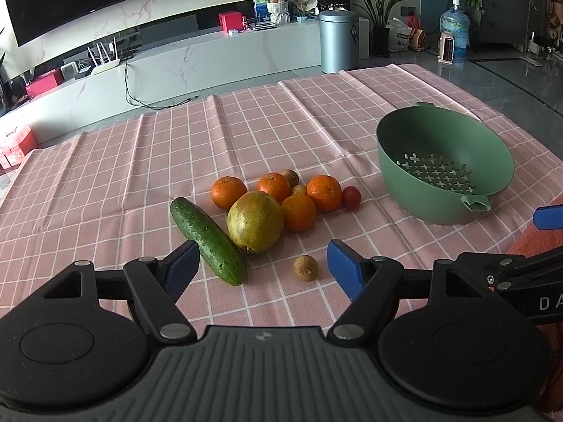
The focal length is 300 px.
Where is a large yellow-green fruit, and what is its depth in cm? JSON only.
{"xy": [255, 219], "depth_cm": 30.3}
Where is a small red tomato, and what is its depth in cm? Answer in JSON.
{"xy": [352, 197], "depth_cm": 35.6}
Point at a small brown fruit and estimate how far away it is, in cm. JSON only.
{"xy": [306, 267], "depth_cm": 29.1}
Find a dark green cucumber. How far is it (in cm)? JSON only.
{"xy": [218, 251], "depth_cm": 30.1}
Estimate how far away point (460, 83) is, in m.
1.59
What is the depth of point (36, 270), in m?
0.33
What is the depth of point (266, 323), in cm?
26.6
